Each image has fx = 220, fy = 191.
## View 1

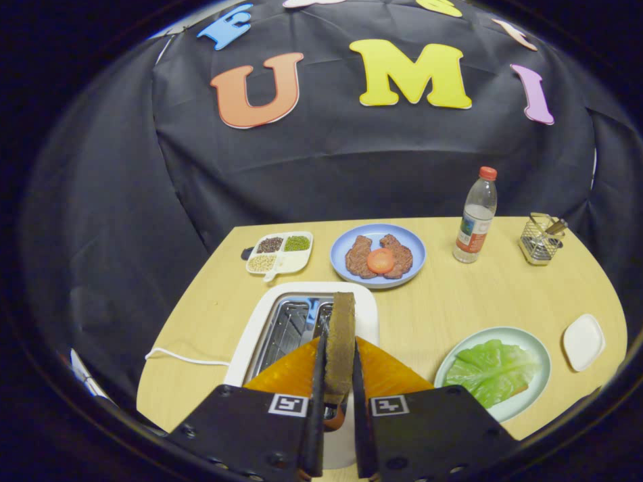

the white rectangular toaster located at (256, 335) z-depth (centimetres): 16.9
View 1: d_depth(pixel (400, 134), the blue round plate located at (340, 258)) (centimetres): 7.8
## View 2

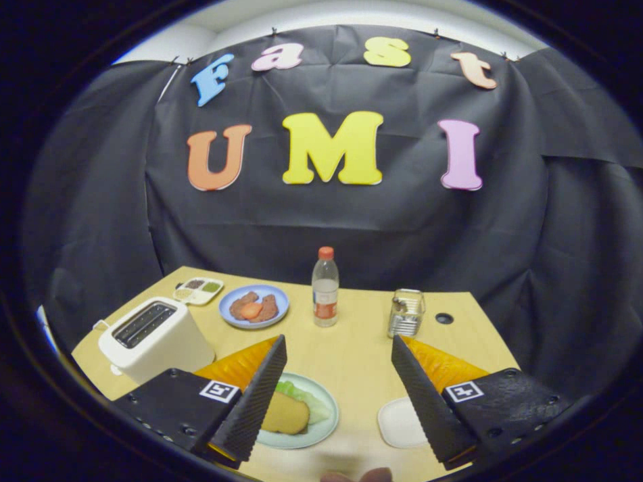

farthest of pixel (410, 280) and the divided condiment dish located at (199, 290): pixel (410, 280)
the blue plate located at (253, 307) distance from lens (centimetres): 56.0
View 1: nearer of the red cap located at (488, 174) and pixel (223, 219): red cap located at (488, 174)
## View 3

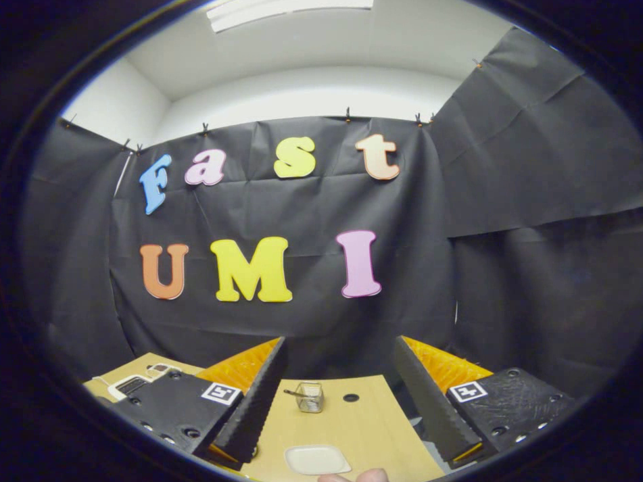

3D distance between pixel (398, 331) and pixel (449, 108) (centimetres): 123.0
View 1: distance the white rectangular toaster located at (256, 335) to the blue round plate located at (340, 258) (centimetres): 32.7
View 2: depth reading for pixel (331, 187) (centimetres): 76.0
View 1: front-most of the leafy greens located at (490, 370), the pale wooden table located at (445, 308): leafy greens
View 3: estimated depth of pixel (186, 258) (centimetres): 89.6
